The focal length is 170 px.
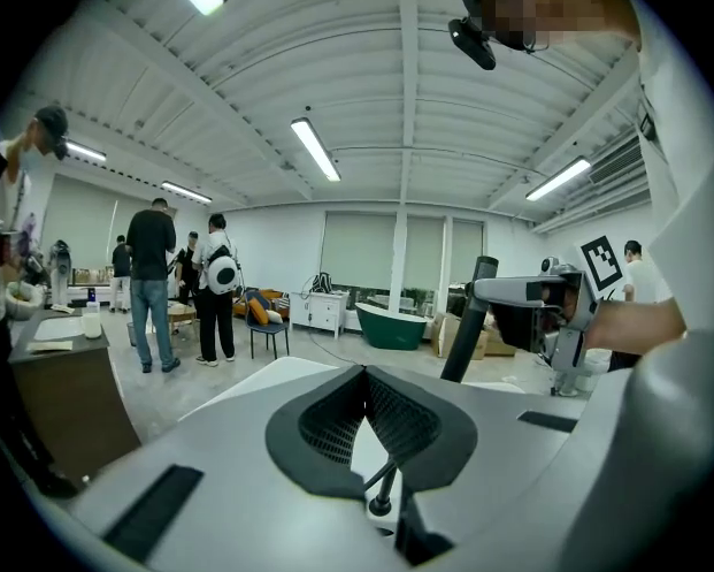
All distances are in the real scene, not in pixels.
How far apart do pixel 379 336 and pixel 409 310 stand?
3.384 feet

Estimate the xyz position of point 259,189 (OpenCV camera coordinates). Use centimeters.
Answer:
(-216.8, -212.0, 324.3)

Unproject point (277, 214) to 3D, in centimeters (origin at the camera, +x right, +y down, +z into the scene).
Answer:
(-189.4, -168.9, 374.9)

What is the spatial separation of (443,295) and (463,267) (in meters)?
0.718

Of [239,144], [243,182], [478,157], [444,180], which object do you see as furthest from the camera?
[243,182]

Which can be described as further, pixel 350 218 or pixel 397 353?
pixel 350 218

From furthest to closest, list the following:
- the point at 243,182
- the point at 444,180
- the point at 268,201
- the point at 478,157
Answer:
the point at 268,201 > the point at 243,182 > the point at 444,180 > the point at 478,157

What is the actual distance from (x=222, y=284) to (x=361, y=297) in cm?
254.8

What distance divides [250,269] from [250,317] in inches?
101.45

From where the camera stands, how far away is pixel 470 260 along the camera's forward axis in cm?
305.4

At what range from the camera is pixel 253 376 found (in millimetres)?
703

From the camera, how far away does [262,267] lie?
383.2 cm

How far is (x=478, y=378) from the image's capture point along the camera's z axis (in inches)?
70.22

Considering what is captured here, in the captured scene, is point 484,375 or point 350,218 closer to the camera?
point 484,375

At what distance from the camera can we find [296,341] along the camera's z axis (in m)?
2.614

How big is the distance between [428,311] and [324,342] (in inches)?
80.89

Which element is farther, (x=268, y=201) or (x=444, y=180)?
(x=268, y=201)

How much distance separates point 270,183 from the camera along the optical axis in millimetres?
3000

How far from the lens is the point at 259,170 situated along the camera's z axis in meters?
2.513

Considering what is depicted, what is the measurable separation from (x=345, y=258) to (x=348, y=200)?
116.5 centimetres

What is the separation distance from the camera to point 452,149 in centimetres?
164.4

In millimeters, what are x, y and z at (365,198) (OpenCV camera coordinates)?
(149, -1679, 3100)

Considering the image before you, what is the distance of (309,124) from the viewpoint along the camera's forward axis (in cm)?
126.6
